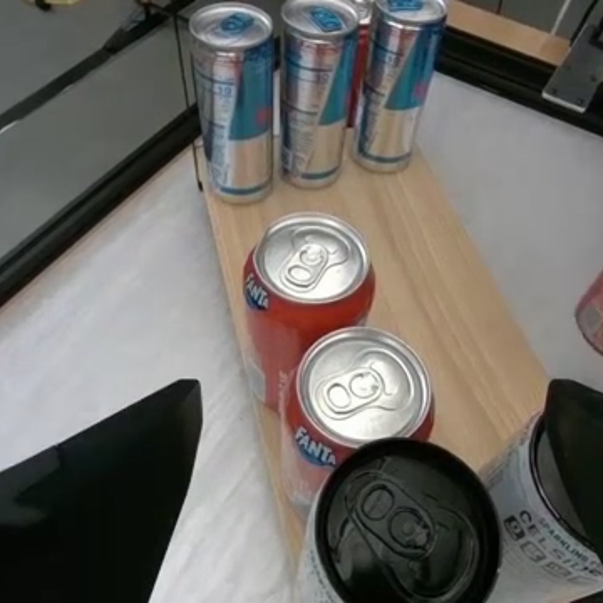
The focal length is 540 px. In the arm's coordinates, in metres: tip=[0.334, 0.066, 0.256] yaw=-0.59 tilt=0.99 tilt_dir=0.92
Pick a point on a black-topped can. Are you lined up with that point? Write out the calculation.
Black-topped can: pixel (402, 543)
Going straight down, the gripper lands at: (335, 496)
Error right in the picture: about 0.020 m
Error up in the picture: about -0.013 m
Picture right, in the arm's axes = (cos(yaw), sin(yaw)) = (cos(-0.59), sin(-0.59)) = (0.831, -0.556)
Picture up, in the arm's axes = (-sin(yaw), cos(yaw)) = (0.556, 0.831)
Move = error right * picture right + error up * picture up = 0.020 * (0.831, -0.556) + (-0.013) * (0.556, 0.831) = (0.009, -0.022) m
Goal = tip + move = (0.334, 0.066) + (0.009, -0.022) = (0.343, 0.044) m
Length of the move = sqrt(0.009^2 + (-0.022)^2) = 0.024 m
Lined up (within 0.02 m)? 0.024 >= 0.02, so no
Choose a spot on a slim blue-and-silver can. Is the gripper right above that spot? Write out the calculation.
Slim blue-and-silver can: pixel (231, 27)
Going straight down, the gripper lands at: (335, 496)
Error right in the picture: about -0.059 m
Error up in the picture: about 0.290 m
Picture right, in the arm's axes = (cos(yaw), sin(yaw)) = (cos(-0.59), sin(-0.59)) = (0.831, -0.556)
Picture up, in the arm's axes = (-sin(yaw), cos(yaw)) = (0.556, 0.831)
Move = error right * picture right + error up * picture up = -0.059 * (0.831, -0.556) + 0.290 * (0.556, 0.831) = (0.112, 0.274) m
Goal = tip + move = (0.334, 0.066) + (0.112, 0.274) = (0.446, 0.340) m
Length of the move = sqrt(0.112^2 + 0.274^2) = 0.296 m
Lined up (within 0.02 m)? 0.296 >= 0.02, so no
